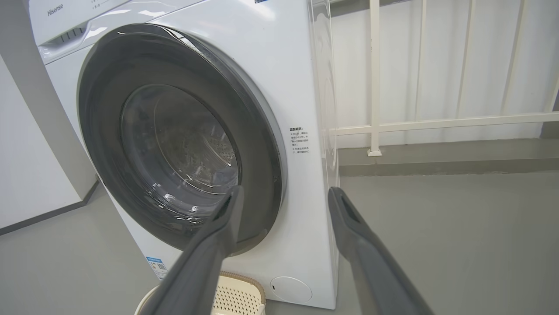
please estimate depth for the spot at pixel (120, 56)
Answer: 327 millimetres
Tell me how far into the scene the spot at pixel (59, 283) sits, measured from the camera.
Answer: 716 millimetres
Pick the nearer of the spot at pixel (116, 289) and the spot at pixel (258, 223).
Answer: The spot at pixel (258, 223)
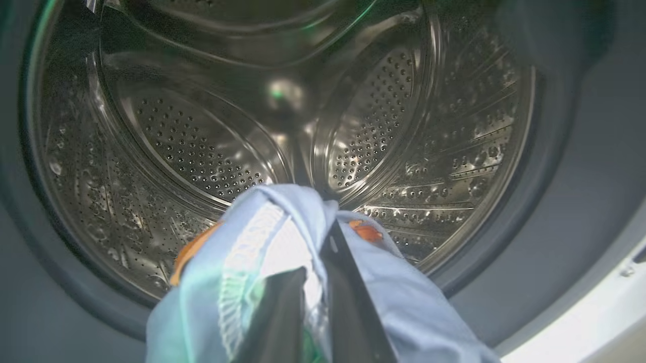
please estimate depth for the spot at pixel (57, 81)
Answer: 215 millimetres
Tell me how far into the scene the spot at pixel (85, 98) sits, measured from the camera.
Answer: 248 millimetres
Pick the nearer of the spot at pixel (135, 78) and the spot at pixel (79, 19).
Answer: The spot at pixel (79, 19)
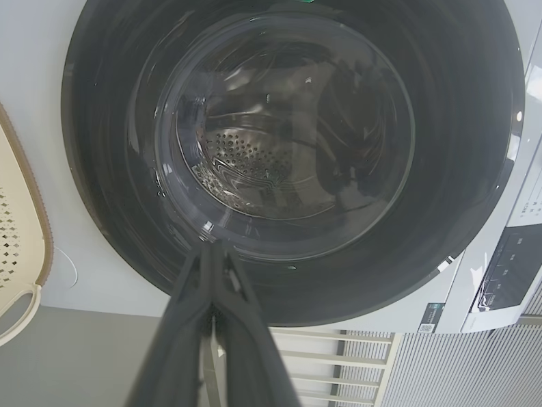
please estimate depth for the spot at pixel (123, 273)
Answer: 476 millimetres
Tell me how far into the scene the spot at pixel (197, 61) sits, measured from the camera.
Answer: 337 millimetres
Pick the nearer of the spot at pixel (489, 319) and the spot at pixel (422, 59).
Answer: The spot at pixel (422, 59)
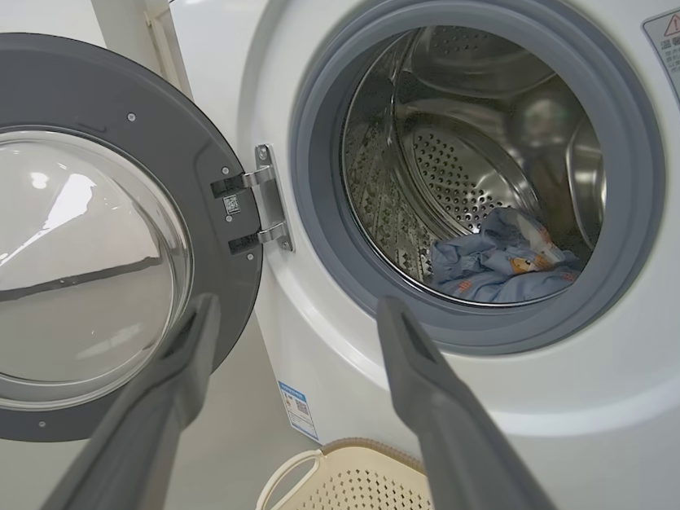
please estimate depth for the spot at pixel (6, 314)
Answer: 349 millimetres
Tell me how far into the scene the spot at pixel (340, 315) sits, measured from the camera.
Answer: 492 millimetres
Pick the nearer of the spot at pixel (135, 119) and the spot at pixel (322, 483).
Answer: The spot at pixel (135, 119)
